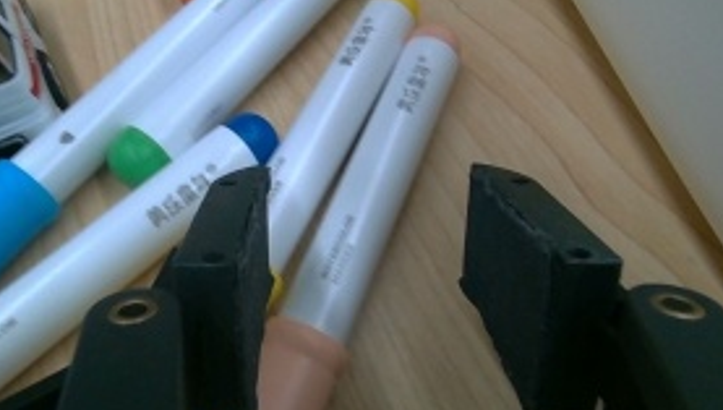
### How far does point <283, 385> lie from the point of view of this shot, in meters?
around 0.102 meters

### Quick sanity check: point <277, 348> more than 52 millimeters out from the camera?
yep

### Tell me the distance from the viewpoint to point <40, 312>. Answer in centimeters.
around 10.6 centimeters

